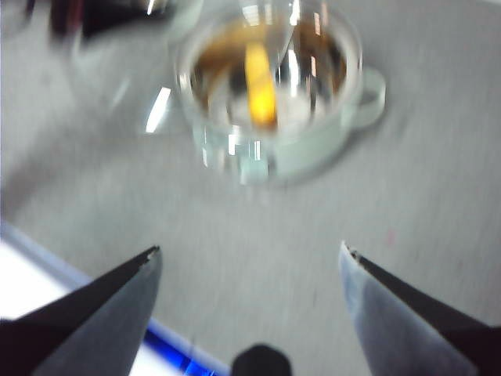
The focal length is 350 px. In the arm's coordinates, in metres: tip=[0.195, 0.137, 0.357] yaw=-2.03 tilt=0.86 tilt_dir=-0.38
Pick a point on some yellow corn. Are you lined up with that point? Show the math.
Yellow corn: at (260, 82)
Spot straight below the gripper: (275, 337)
Error right in the picture ≈ -0.016 m
Error up in the picture ≈ 0.323 m
Picture right, in the arm's axes = (cos(yaw), sin(yaw)) = (cos(-2.03), sin(-2.03)) = (-0.443, -0.896)
Picture up, in the arm's axes = (-sin(yaw), cos(yaw)) = (0.896, -0.443)
Move = error right × picture right + error up × picture up = -0.016 × (-0.443, -0.896) + 0.323 × (0.896, -0.443) = (0.296, -0.129) m
New position = tip + move = (0.195, 0.137) + (0.296, -0.129) = (0.491, 0.008) m
Length of the move = √(0.296² + (-0.129)²) = 0.323 m
Lined up (within 0.02 m)? 0.323 ≥ 0.02, so no
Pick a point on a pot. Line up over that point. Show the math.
Pot: at (293, 144)
Spot straight below the gripper: (275, 337)
Error right in the picture ≈ 0.026 m
Error up in the picture ≈ 0.200 m
Picture right, in the arm's axes = (cos(yaw), sin(yaw)) = (cos(-2.03), sin(-2.03)) = (-0.443, -0.896)
Picture up, in the arm's axes = (-sin(yaw), cos(yaw)) = (0.896, -0.443)
Move = error right × picture right + error up × picture up = 0.026 × (-0.443, -0.896) + 0.200 × (0.896, -0.443) = (0.168, -0.112) m
New position = tip + move = (0.195, 0.137) + (0.168, -0.112) = (0.363, 0.025) m
Length of the move = √(0.168² + (-0.112)²) = 0.202 m
Already lined up (within 0.02 m)? 0.202 ≥ 0.02, so no
